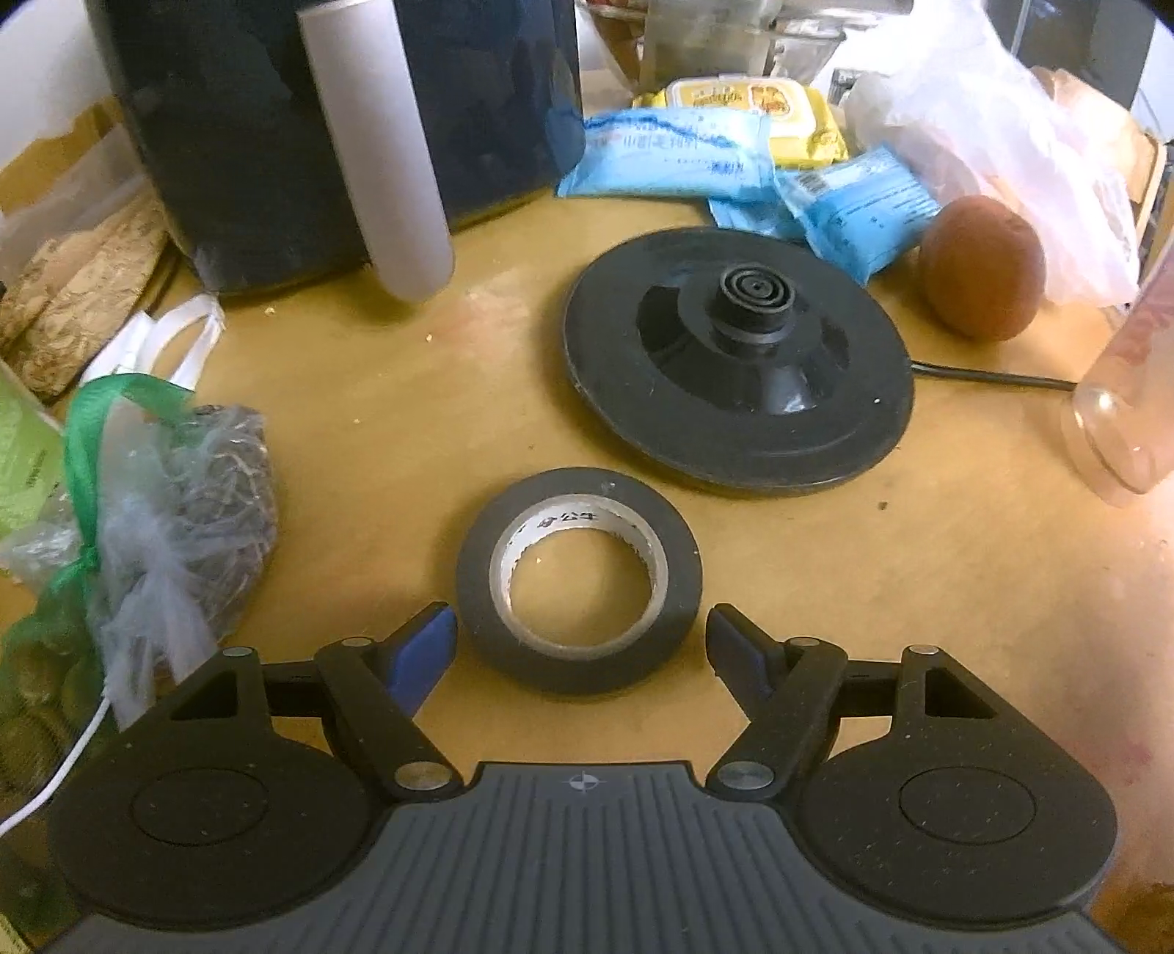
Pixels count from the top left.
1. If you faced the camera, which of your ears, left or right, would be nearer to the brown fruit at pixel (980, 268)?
left
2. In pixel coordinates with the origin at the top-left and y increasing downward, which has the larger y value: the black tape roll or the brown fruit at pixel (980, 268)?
the black tape roll
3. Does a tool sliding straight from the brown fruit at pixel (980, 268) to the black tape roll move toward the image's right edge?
no
